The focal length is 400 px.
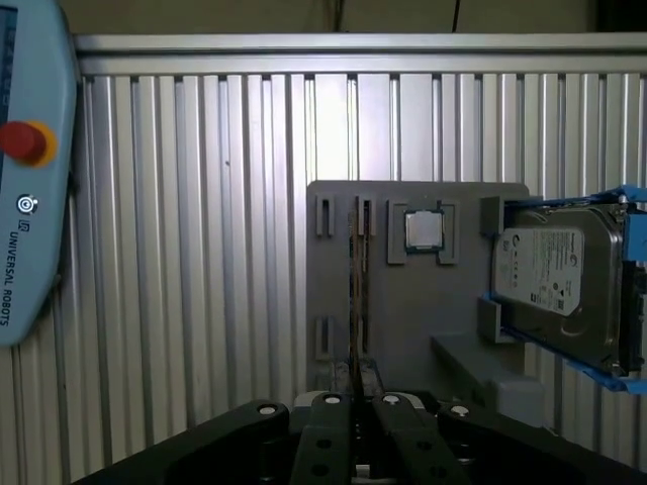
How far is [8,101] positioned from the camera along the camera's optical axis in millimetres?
319

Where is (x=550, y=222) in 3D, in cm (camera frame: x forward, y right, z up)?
(28.1, 16.0, 1.7)

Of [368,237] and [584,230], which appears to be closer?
[584,230]

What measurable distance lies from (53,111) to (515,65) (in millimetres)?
405

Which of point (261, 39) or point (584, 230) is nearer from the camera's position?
point (584, 230)

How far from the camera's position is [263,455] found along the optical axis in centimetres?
10.5

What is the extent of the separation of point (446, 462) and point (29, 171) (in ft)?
1.228

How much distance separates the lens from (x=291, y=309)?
372 millimetres

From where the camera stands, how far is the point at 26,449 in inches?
14.61

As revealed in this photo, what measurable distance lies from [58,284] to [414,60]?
0.389 meters

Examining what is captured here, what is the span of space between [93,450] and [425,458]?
40.2 centimetres

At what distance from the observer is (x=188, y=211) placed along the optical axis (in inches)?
14.37

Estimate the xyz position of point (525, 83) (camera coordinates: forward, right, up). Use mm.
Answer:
(368, 187, 152)

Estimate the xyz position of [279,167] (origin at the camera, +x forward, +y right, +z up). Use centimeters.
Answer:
(36.5, -4.1, 7.3)

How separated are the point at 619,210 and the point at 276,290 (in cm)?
26.5

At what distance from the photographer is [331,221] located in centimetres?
34.6

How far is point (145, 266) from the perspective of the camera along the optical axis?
0.367 m

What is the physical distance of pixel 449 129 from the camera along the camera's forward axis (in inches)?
14.50

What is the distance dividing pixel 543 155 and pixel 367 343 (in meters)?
0.240

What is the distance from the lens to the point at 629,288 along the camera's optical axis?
224 millimetres

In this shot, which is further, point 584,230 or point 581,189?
point 581,189
